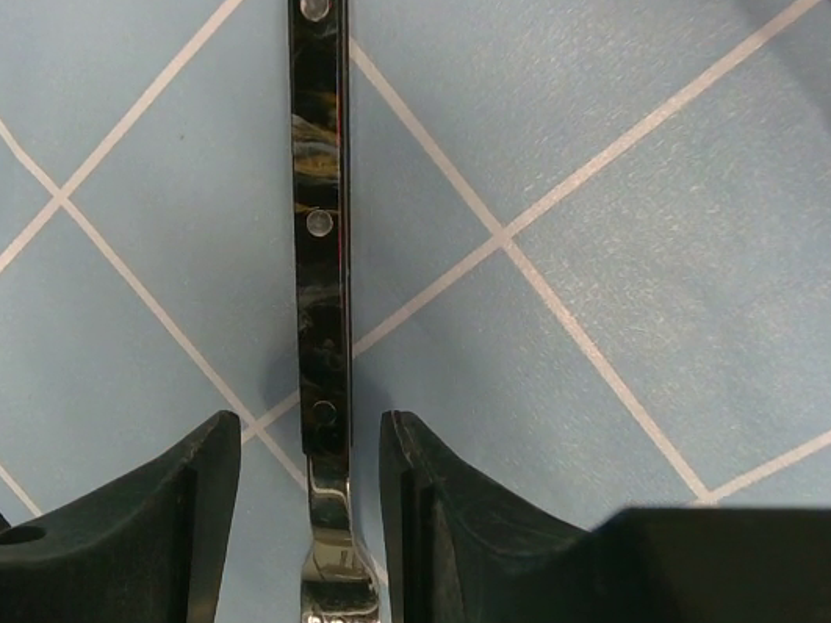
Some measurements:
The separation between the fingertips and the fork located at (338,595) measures 5.9 centimeters.
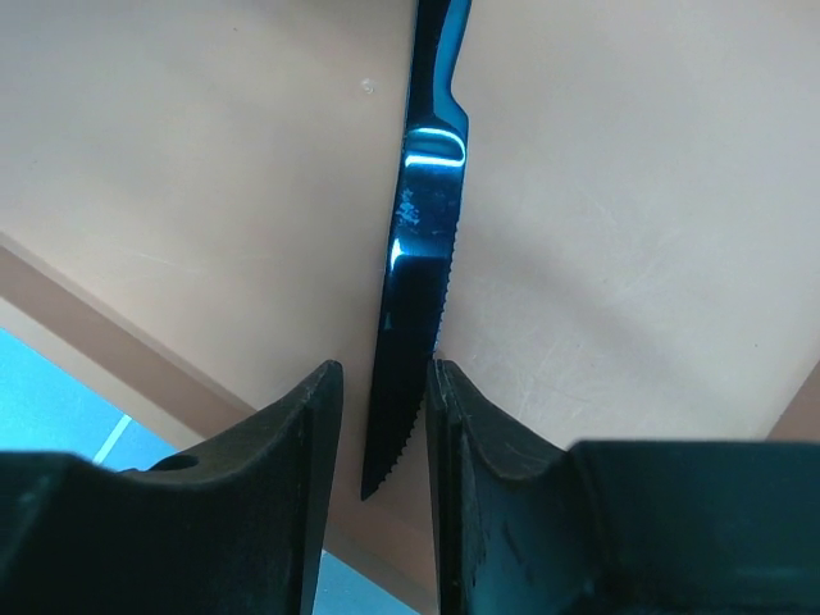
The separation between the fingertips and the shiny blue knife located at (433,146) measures 6.7 centimeters.
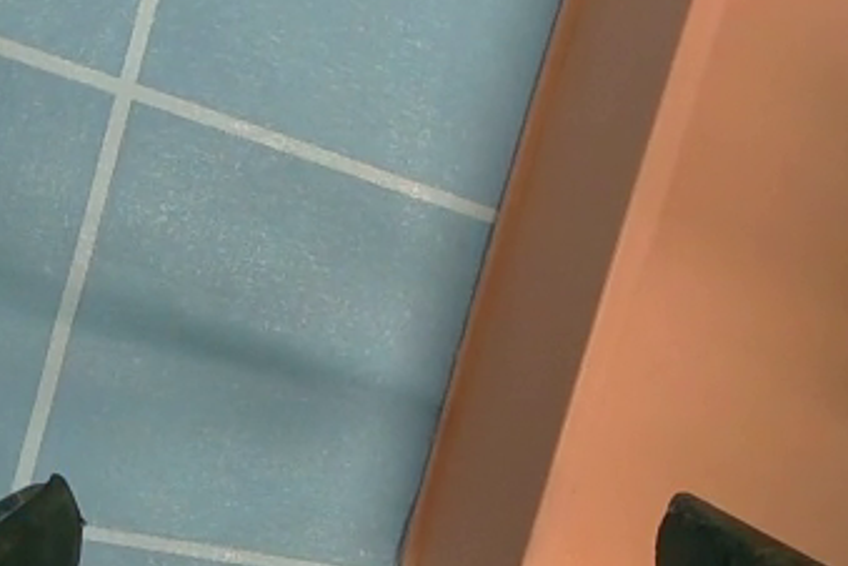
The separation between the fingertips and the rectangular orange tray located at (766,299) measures 11.6 centimeters.
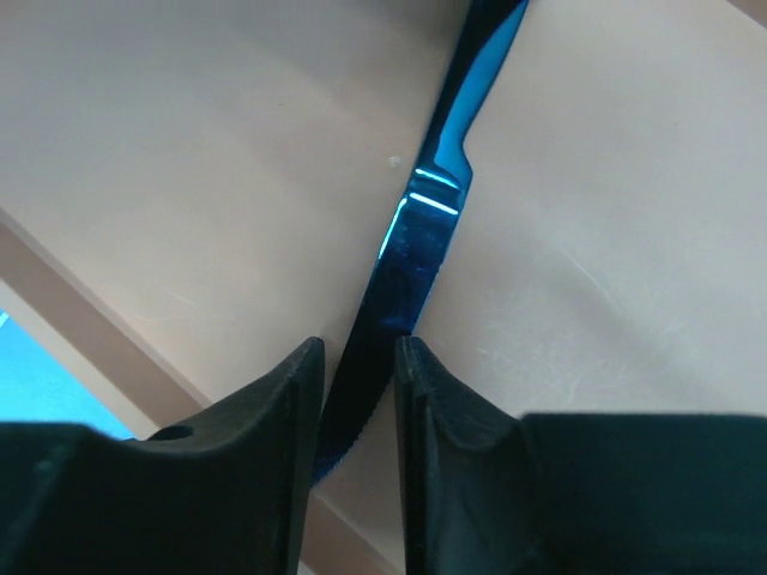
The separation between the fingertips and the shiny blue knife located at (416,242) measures 3.7 centimeters.
